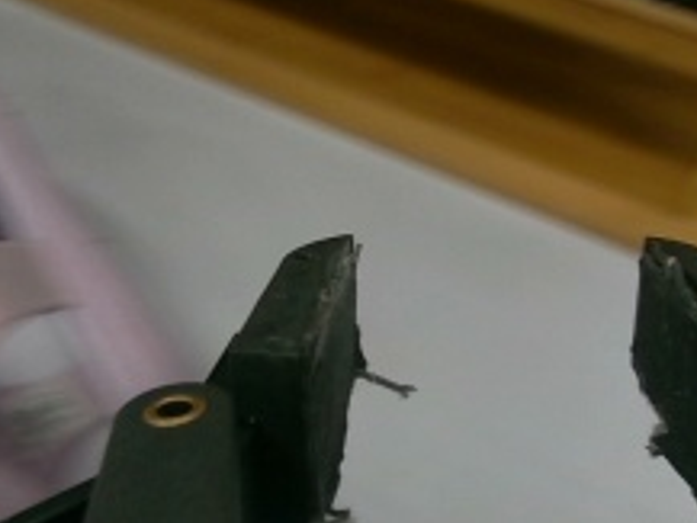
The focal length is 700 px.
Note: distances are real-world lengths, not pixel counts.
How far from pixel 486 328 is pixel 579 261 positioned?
0.051 m

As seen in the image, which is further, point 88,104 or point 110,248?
point 88,104

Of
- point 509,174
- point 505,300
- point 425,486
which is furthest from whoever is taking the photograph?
point 509,174

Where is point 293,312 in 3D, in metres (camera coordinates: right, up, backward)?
(-0.006, -0.006, -0.082)

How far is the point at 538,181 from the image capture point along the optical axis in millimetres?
271

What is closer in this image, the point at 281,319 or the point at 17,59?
the point at 281,319

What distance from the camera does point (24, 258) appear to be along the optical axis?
161 mm

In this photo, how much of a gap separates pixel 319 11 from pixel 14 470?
27.7cm

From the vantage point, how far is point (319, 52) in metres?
0.345

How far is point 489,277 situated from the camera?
0.243 meters

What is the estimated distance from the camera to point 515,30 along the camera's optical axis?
0.374m

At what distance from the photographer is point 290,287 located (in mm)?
88

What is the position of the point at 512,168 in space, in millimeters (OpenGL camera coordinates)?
(67, 38, -276)

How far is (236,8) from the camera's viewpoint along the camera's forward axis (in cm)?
37.5

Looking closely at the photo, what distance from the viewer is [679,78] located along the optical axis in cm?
34.2

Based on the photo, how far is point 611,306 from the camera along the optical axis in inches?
9.23

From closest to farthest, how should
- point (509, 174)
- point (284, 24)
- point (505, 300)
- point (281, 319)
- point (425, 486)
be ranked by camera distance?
point (281, 319)
point (425, 486)
point (505, 300)
point (509, 174)
point (284, 24)

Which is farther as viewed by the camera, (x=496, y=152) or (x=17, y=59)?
(x=17, y=59)

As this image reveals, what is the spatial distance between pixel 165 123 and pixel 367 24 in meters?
0.130

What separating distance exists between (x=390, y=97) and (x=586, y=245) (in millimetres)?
116

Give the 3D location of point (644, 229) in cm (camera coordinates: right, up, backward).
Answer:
(11.2, 1.2, -25.1)

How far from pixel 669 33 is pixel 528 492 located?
0.308 meters

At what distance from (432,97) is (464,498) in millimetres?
194
